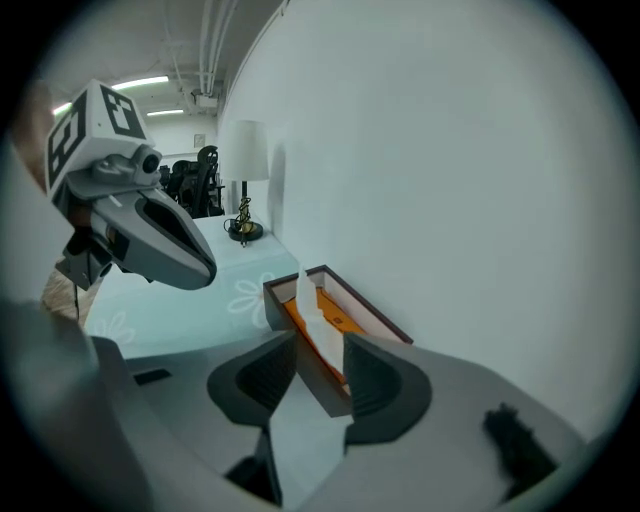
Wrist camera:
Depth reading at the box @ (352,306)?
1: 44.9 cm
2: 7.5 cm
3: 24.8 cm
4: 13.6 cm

3

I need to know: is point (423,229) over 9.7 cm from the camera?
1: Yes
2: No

1

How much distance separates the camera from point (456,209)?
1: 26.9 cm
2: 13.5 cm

2

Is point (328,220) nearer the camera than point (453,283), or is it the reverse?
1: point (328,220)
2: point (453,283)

2

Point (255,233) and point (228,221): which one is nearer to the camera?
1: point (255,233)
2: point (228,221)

1

